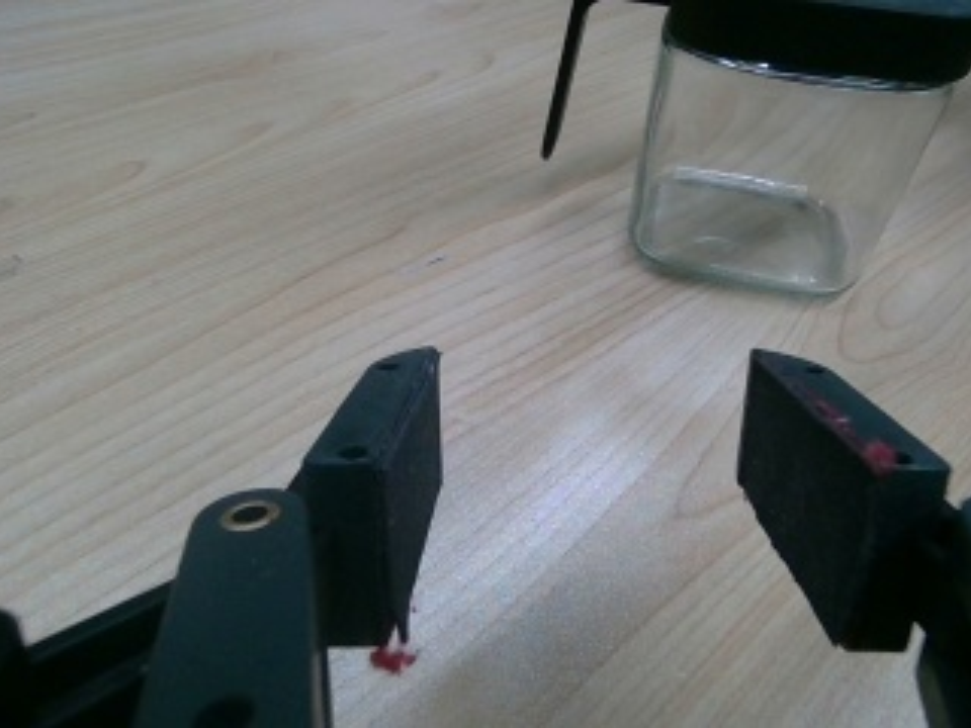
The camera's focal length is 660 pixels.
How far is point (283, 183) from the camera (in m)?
0.232
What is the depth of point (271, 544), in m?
0.062
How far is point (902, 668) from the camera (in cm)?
12.4
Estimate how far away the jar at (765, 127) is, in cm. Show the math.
True span ≈ 7.0 cm
Edge pixels: (646, 109), (919, 151)
Span in the image = √((919 − 646)² + (151 − 109)²) = 276 px
Depth = focal length × true span ÷ span in the image = 660 × 7.0 ÷ 276 = 16.7 cm
